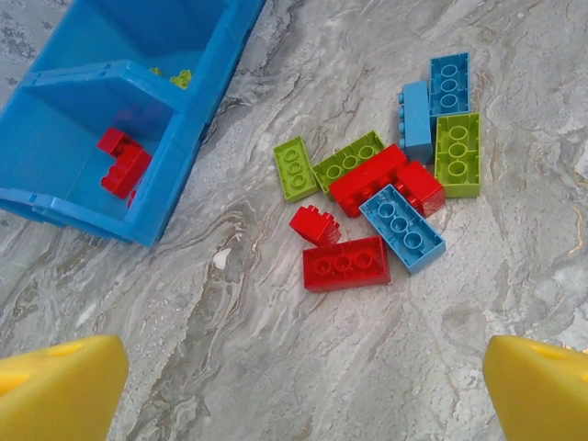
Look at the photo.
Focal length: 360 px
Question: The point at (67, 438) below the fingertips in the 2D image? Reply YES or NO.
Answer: YES.

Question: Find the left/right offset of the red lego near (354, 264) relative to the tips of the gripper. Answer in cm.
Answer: 3.9 cm right.

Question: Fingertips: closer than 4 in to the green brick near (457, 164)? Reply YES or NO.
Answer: NO.

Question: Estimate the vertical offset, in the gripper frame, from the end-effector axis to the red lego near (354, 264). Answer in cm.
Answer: 7.6 cm down.

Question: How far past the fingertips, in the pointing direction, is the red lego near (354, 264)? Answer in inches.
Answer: 6.5 in.

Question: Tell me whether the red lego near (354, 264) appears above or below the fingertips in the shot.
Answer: Above.

